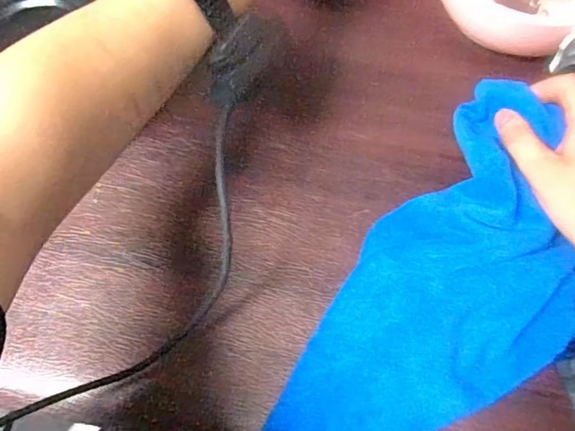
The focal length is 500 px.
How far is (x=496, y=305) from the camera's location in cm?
31.4

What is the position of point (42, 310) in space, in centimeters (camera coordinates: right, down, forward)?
(-17.5, 6.8, 39.1)

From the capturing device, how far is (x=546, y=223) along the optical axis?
11.83 inches

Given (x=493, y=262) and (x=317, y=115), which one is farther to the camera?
(x=317, y=115)

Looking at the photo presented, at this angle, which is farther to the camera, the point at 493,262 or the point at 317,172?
the point at 317,172

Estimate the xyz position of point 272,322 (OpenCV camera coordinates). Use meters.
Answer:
(-0.009, 0.076, 0.363)

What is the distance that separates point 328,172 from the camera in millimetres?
398

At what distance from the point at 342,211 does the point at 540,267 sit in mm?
149

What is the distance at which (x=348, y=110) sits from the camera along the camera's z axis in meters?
0.413

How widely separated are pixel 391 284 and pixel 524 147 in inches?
4.90

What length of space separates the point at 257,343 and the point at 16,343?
170mm

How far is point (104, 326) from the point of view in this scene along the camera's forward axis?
0.377 metres

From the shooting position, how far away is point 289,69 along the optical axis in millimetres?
423

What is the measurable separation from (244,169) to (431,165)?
5.82 inches

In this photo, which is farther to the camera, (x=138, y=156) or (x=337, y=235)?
(x=138, y=156)

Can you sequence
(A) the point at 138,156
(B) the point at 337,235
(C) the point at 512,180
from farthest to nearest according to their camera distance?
(A) the point at 138,156 > (B) the point at 337,235 > (C) the point at 512,180

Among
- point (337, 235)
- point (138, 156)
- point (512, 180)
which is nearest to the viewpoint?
point (512, 180)

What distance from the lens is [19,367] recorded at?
0.374 metres

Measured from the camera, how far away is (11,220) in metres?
0.249

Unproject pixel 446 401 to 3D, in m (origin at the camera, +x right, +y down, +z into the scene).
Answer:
(0.103, 0.120, 0.316)

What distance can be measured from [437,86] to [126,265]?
0.289 m

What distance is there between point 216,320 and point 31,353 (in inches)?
5.03

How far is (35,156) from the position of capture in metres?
0.251
